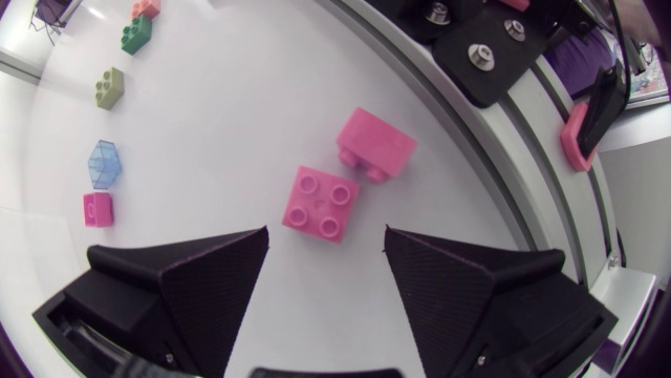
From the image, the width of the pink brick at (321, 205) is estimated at 32 mm.
